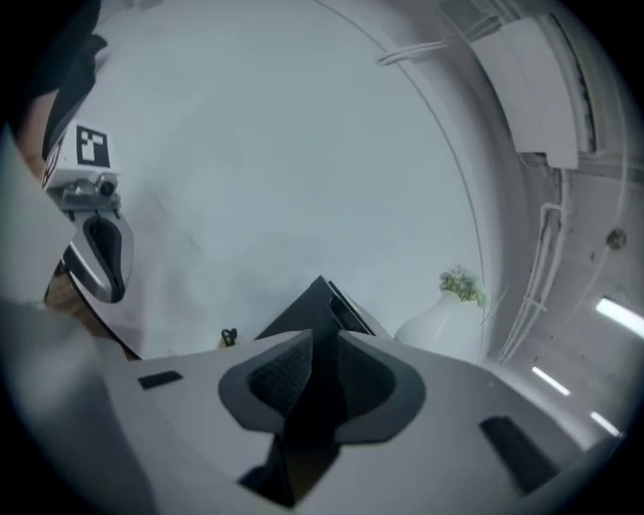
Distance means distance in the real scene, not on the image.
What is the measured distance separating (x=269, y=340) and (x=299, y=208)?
1.534 feet

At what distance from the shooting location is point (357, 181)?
0.520m

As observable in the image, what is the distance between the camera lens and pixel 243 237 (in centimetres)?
47.8

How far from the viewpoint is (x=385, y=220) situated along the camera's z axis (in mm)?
592

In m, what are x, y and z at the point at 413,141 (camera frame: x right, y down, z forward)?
(0.393, -0.513, 0.522)

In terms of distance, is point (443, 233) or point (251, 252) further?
point (443, 233)

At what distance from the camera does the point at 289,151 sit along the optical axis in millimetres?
438

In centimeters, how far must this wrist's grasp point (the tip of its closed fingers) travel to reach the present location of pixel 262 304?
52.5

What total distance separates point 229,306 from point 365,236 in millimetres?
603

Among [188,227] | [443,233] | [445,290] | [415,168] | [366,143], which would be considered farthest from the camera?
[443,233]

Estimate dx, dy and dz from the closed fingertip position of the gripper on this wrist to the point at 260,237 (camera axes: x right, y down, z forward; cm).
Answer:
(-21.2, -11.7, 38.6)

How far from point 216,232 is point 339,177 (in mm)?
467

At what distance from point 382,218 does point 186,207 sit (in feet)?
2.399

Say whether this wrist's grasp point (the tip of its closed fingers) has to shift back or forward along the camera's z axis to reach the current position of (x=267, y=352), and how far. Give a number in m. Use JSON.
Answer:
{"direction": "back", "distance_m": 0.035}

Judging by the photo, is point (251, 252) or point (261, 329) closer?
point (251, 252)

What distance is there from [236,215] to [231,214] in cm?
1.8

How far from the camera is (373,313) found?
27.99 inches

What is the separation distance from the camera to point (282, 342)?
8.8cm

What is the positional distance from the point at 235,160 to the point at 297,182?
8.61 inches

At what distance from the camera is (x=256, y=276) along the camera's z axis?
0.522 m

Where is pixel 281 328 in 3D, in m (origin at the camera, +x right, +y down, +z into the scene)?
(-0.079, 0.132, 0.259)

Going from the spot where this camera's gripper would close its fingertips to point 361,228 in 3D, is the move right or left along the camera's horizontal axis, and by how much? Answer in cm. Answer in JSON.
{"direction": "right", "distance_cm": 15.2}

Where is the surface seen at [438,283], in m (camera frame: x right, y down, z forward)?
(0.696, 0.162, 0.798)

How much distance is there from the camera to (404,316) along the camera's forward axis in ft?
2.573

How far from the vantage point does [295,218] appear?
50.5 cm

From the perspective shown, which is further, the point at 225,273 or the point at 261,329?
the point at 261,329

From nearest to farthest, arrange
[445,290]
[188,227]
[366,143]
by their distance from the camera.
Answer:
[445,290] → [188,227] → [366,143]
